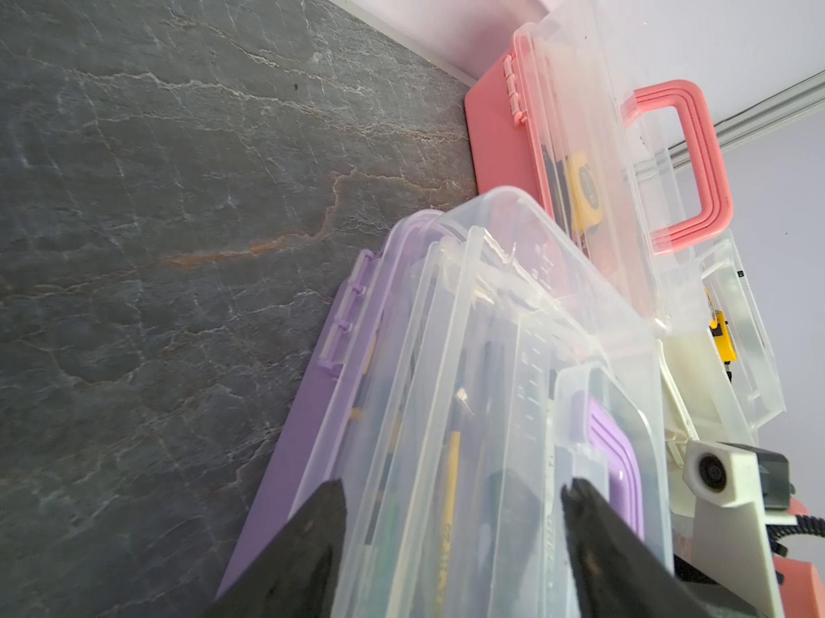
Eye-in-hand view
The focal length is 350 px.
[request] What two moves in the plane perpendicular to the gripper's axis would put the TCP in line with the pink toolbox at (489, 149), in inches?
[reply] right: 1.4in, up: 2.5in
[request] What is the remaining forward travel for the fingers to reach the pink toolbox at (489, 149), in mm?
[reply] 265mm
